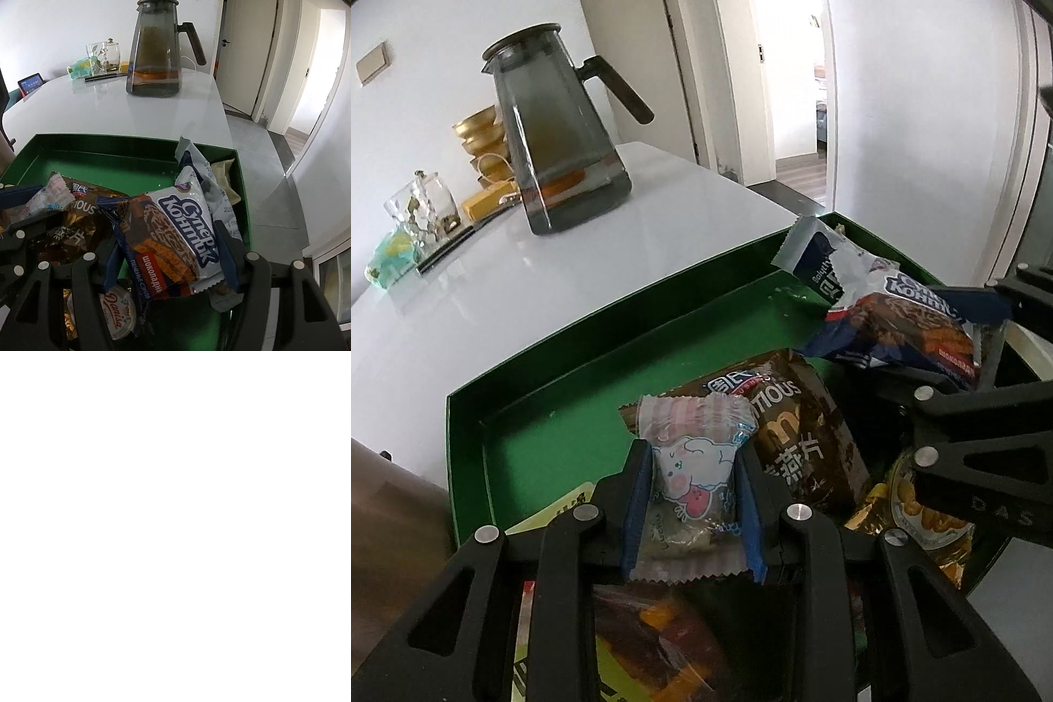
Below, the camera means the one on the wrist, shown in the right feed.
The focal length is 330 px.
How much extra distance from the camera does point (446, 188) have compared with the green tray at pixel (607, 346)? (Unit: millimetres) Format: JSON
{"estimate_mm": 240}

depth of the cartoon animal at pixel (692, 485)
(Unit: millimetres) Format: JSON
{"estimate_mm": 98}

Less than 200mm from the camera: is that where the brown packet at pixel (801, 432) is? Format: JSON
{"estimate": true}

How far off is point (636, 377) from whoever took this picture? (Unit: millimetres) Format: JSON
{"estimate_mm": 189}

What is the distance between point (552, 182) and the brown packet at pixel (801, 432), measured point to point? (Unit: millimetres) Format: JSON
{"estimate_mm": 340}

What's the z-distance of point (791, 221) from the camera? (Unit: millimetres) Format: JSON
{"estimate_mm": 281}

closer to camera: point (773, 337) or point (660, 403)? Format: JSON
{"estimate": "point (660, 403)"}

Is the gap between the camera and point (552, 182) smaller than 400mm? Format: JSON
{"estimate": true}

